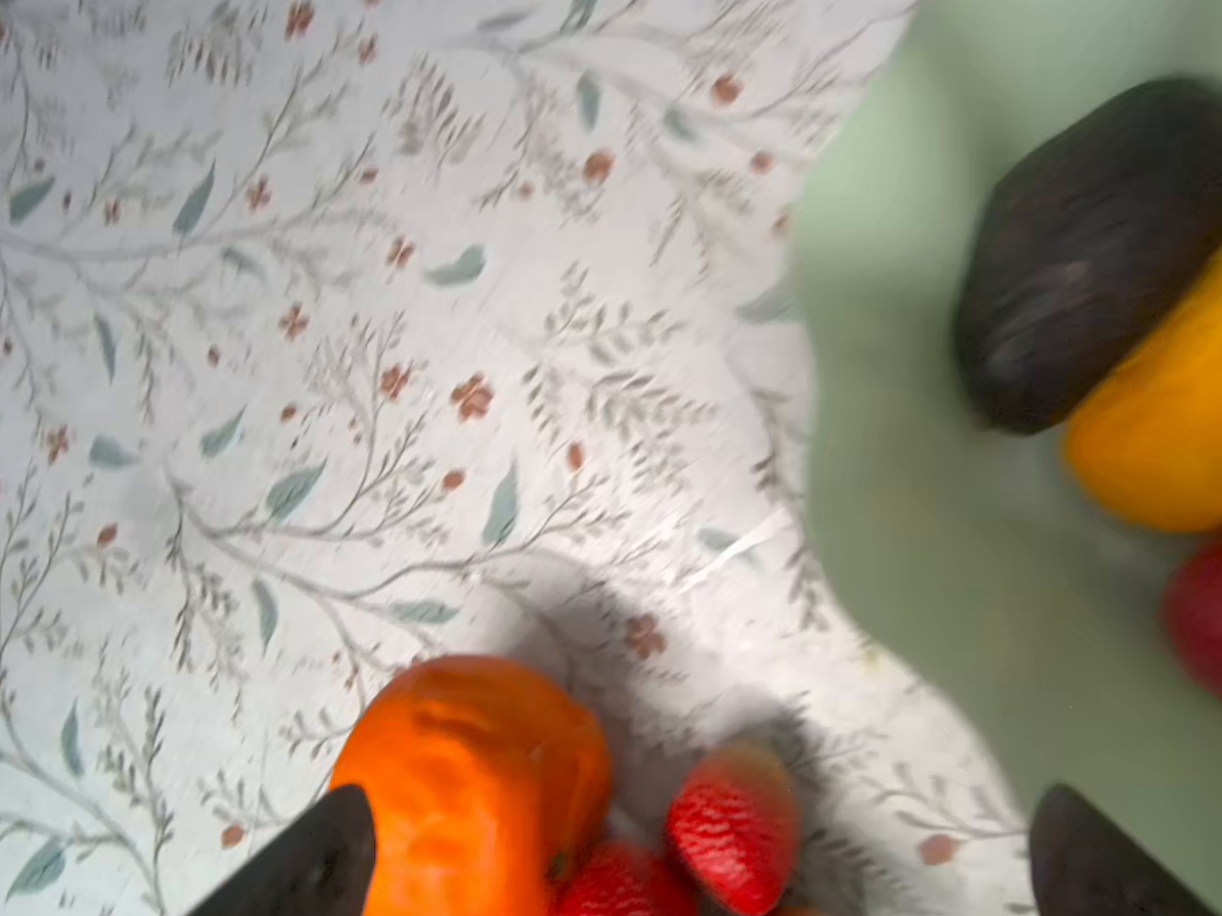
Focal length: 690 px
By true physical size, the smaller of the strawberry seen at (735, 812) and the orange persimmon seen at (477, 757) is the strawberry.
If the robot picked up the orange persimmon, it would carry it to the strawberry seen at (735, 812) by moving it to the right in the frame.
